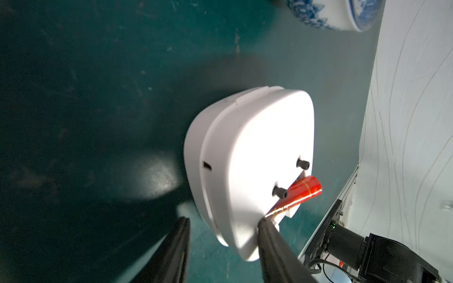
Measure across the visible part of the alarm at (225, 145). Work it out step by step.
Real span ≈ 7.5 cm
Edges: (190, 124), (290, 185)
Span in the image = √((290 − 190)² + (185 − 124)²) = 117 px
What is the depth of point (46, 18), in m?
0.050
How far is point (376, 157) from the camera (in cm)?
49.4
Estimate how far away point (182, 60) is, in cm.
8.1
